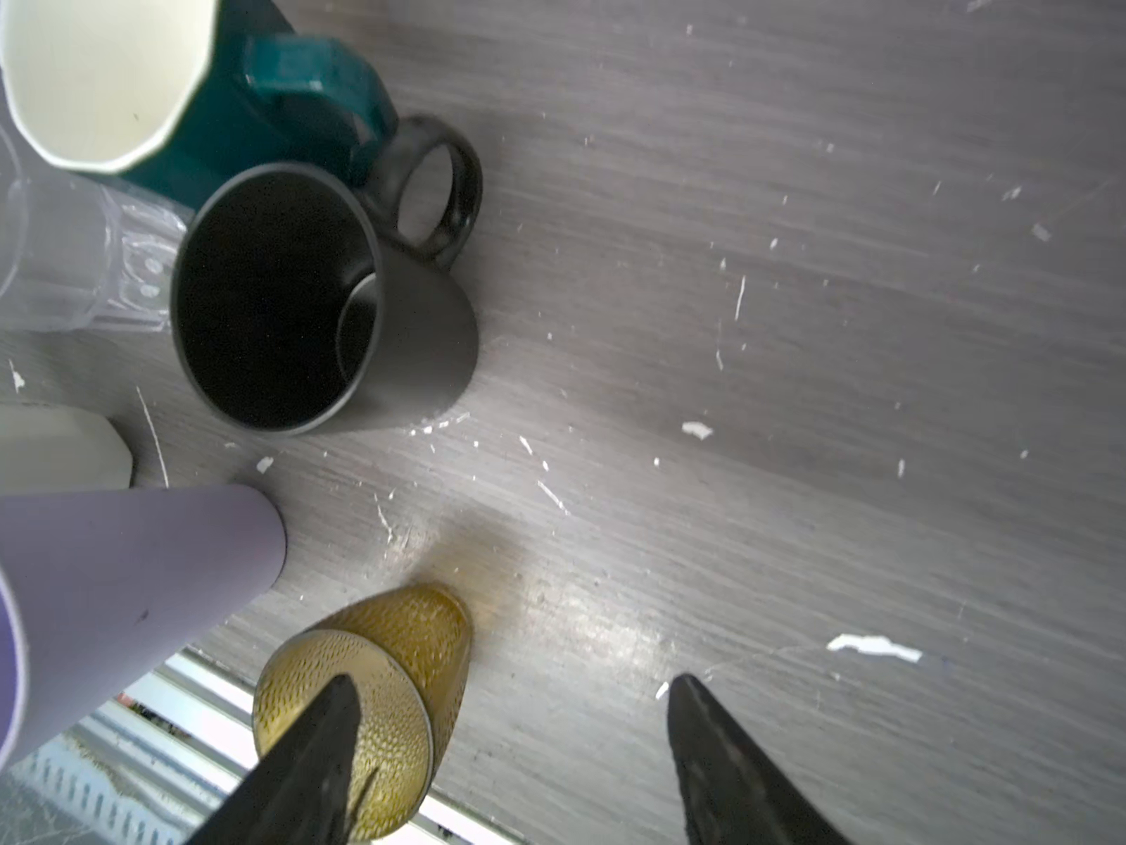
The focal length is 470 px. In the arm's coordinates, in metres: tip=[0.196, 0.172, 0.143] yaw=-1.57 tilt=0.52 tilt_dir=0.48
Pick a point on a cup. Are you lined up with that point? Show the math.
Cup: pixel (186, 113)
Where the gripper would land: (596, 538)
Offset right in the image ≈ -0.108 m
Offset up in the image ≈ 0.135 m
Image right, in the arm's axes = (cos(yaw), sin(yaw)) = (cos(-1.57), sin(-1.57)) = (0.001, -1.000)
Image up, in the arm's axes = (-sin(yaw), cos(yaw)) = (1.000, 0.001)
Move = offset right × image right + offset up × image up = -0.108 × (0.001, -1.000) + 0.135 × (1.000, 0.001) = (0.135, 0.108) m
Target = tip + move = (0.196, 0.172) + (0.135, 0.108) = (0.331, 0.280) m
Distance to move = √(0.135² + 0.108²) = 0.173 m
Lined up (within 0.02 m)? 0.173 ≥ 0.02, so no
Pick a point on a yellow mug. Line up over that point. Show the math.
Yellow mug: pixel (397, 641)
Where the gripper would land: (596, 538)
Offset right in the image ≈ -0.065 m
Offset up in the image ≈ -0.025 m
Image right, in the arm's axes = (cos(yaw), sin(yaw)) = (cos(-1.57), sin(-1.57)) = (0.001, -1.000)
Image up, in the arm's axes = (-sin(yaw), cos(yaw)) = (1.000, 0.001)
Move = offset right × image right + offset up × image up = -0.065 × (0.001, -1.000) + (-0.025) × (1.000, 0.001) = (-0.025, 0.065) m
Target = tip + move = (0.196, 0.172) + (-0.025, 0.065) = (0.171, 0.237) m
Distance to move = √((-0.025)² + 0.065²) = 0.070 m
Lined up before the move (within 0.02 m)? 0.070 ≥ 0.02, so no
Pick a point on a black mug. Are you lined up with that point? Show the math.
Black mug: pixel (322, 318)
Where the gripper would land: (596, 538)
Offset right in the image ≈ -0.125 m
Offset up in the image ≈ 0.095 m
Image right, in the arm's axes = (cos(yaw), sin(yaw)) = (cos(-1.57), sin(-1.57)) = (0.001, -1.000)
Image up, in the arm's axes = (-sin(yaw), cos(yaw)) = (1.000, 0.001)
Move = offset right × image right + offset up × image up = -0.125 × (0.001, -1.000) + 0.095 × (1.000, 0.001) = (0.095, 0.125) m
Target = tip + move = (0.196, 0.172) + (0.095, 0.125) = (0.291, 0.297) m
Distance to move = √(0.095² + 0.125²) = 0.157 m
Lined up (within 0.02 m)? 0.157 ≥ 0.02, so no
